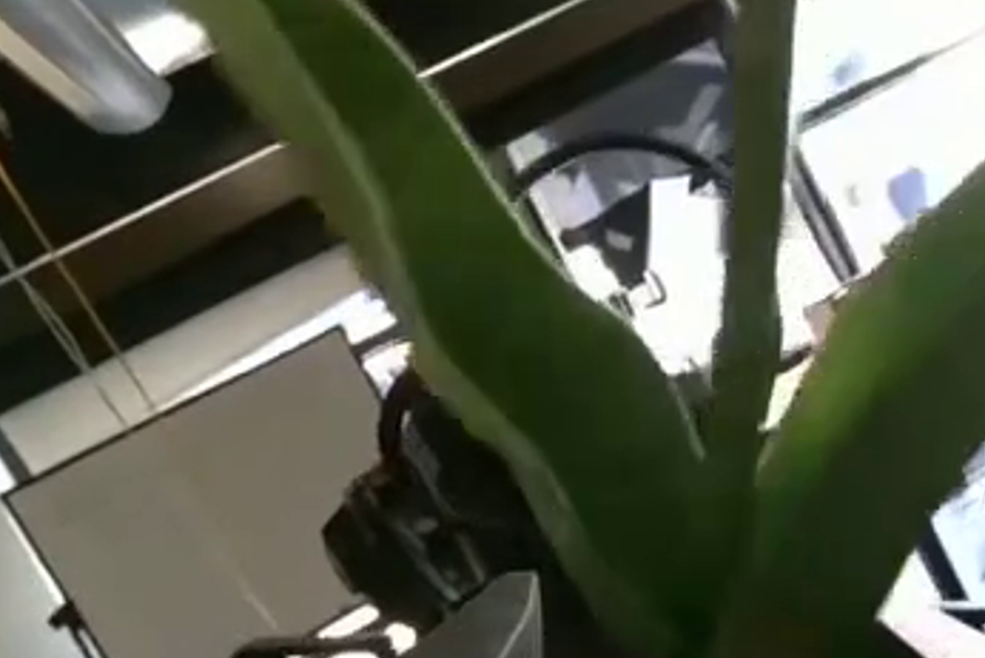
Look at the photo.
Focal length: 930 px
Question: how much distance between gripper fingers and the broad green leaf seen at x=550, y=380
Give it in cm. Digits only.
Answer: 4.1

